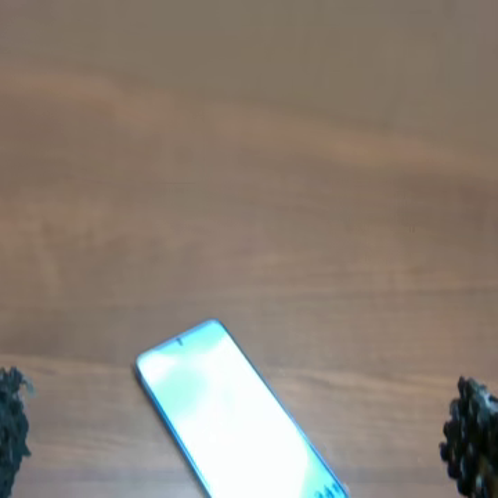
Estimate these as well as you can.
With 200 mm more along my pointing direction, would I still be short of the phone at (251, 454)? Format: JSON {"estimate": false}
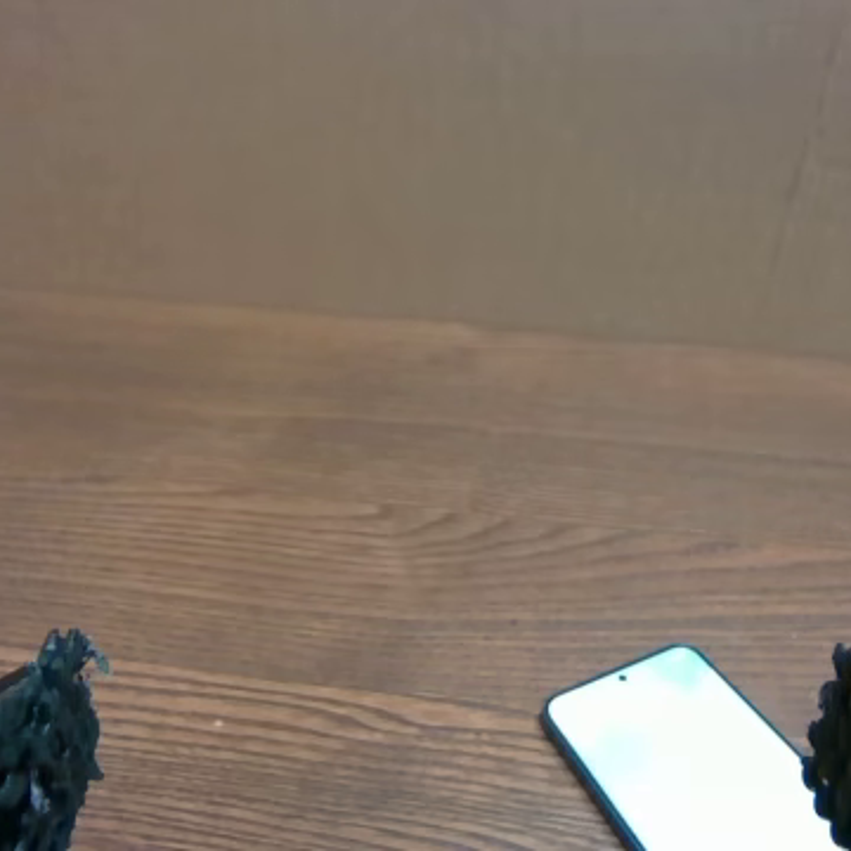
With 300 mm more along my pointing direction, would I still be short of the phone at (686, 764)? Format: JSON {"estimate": false}
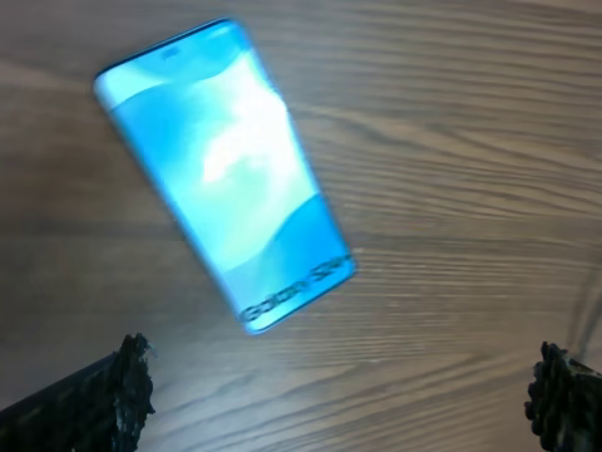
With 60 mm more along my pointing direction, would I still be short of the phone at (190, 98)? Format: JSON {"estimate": true}
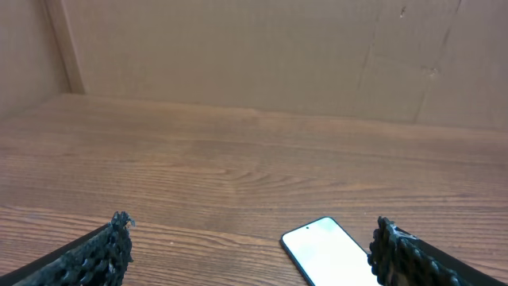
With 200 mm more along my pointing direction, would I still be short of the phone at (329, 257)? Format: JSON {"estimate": false}
